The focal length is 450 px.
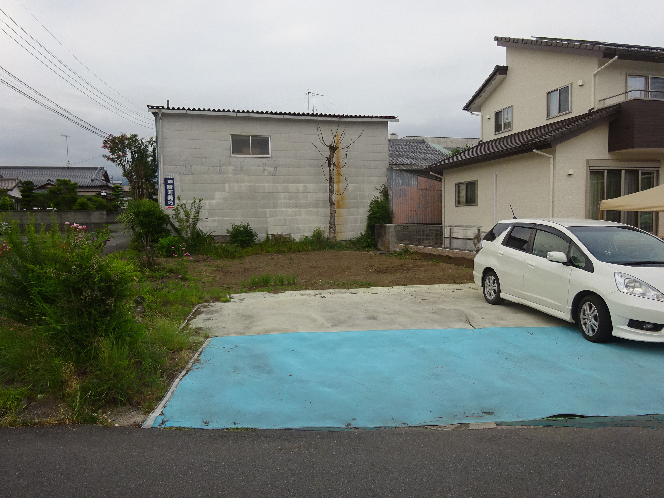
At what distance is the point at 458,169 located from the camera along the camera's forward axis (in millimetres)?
16797

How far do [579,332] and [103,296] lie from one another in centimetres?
592

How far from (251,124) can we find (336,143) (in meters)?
3.41

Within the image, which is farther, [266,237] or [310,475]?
[266,237]

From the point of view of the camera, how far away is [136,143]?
82.7 ft

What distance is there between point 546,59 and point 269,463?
1566 cm

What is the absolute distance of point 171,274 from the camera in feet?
35.6

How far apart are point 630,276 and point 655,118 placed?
8694 millimetres

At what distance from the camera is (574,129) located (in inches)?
460

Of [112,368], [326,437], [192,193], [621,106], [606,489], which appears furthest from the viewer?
[192,193]

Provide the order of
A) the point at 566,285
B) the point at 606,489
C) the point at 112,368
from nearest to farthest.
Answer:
the point at 606,489 → the point at 112,368 → the point at 566,285

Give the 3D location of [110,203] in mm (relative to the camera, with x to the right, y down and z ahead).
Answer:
(-19488, -4019, 39688)

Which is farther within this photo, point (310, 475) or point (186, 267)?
point (186, 267)

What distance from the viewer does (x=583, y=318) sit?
19.5 feet

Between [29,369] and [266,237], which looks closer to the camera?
[29,369]

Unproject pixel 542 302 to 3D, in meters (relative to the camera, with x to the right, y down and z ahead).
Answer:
(3.11, 0.80, 6.68)

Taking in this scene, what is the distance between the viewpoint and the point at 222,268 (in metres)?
13.2

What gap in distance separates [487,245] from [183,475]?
6.71 m

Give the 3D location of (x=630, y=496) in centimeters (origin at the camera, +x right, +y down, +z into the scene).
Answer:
(178, 148, 269)

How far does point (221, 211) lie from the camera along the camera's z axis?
17.4 metres

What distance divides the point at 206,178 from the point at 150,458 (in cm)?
1500

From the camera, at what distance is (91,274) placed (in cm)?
442

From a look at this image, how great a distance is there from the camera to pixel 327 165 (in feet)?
60.0
